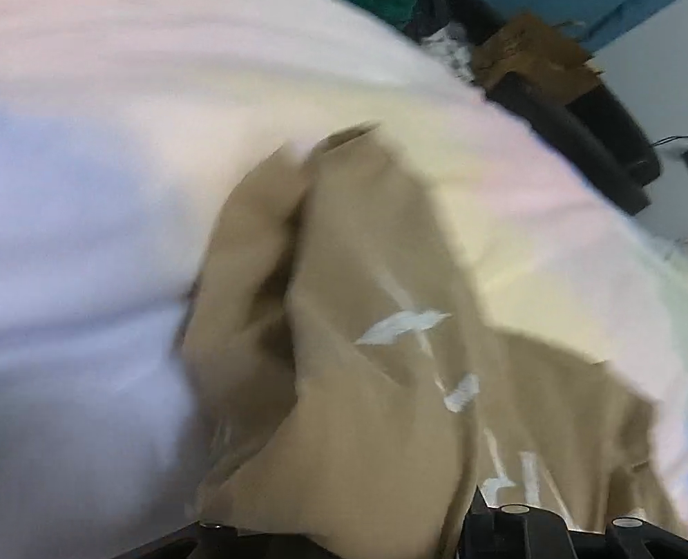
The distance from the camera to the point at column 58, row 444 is 0.120 m.
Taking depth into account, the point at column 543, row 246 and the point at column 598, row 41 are 1.550 m apart.
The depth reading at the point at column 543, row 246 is 0.404 m.
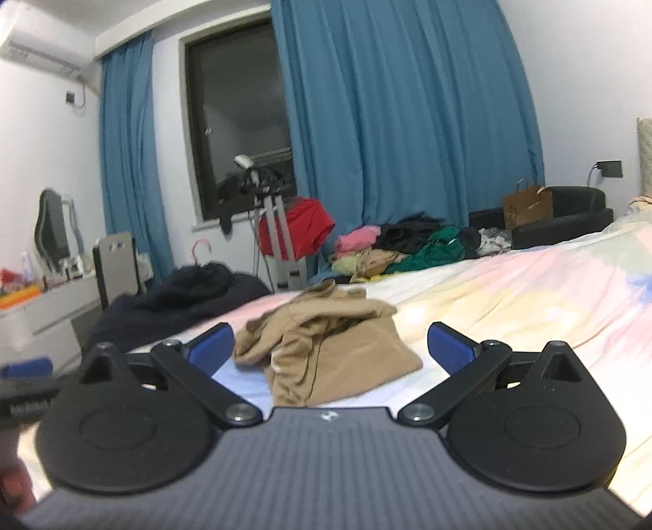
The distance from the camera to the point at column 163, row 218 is 1.816 m.
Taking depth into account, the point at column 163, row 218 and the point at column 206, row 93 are 0.948 m apart.
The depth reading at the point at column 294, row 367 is 0.417 m.
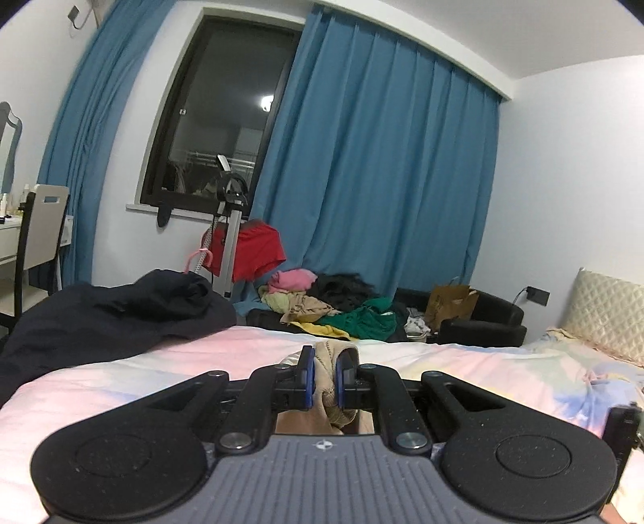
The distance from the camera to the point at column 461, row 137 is 1.833 m.
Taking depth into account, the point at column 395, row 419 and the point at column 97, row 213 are 1.925 m apart.
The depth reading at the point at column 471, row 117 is 1.810 m.
